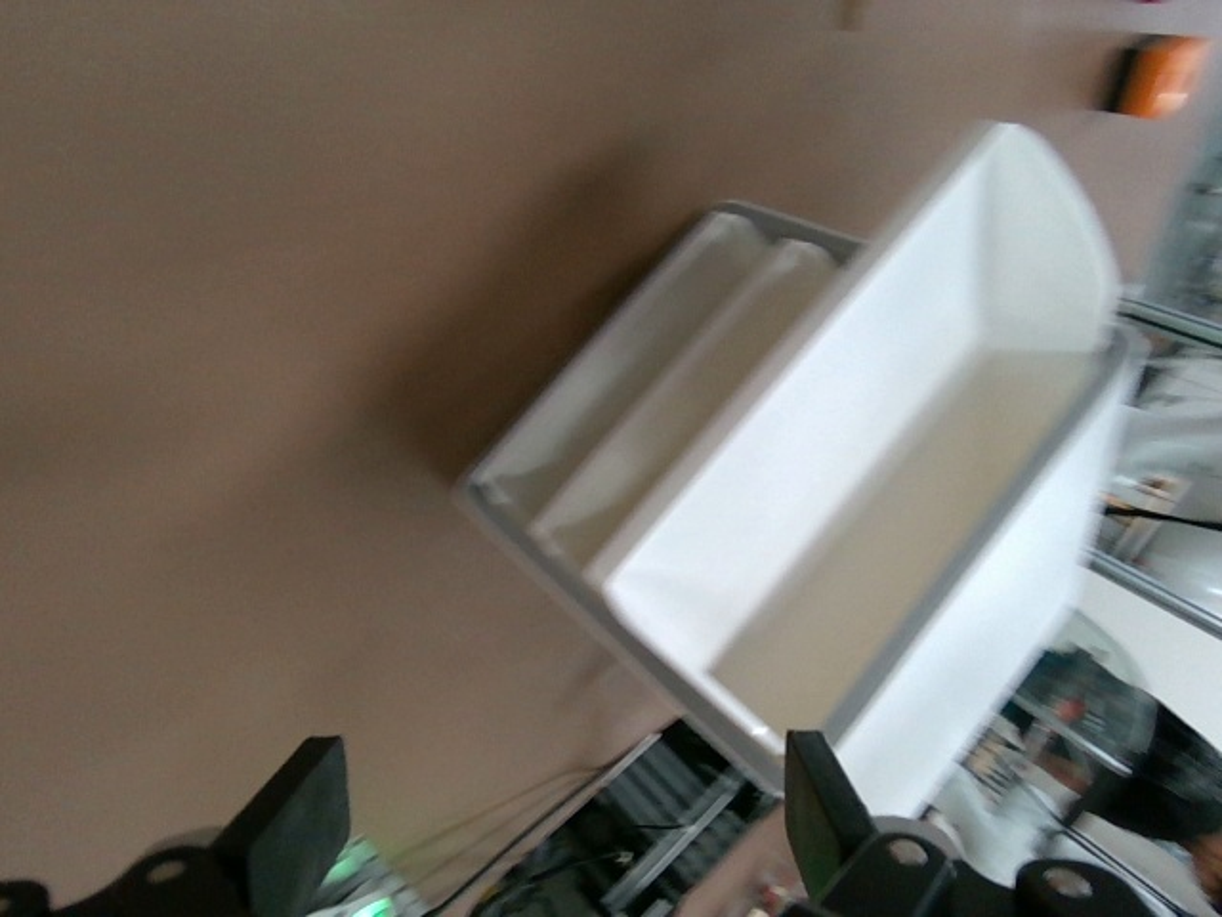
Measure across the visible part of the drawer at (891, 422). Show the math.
True span ≈ 30.6 cm
Endpoints: (657, 679), (1090, 206)
Span in the image = sqrt((1090 - 657)^2 + (679 - 206)^2) = 641 px
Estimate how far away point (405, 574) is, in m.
0.499
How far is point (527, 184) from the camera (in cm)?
42.1
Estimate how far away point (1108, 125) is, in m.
0.965
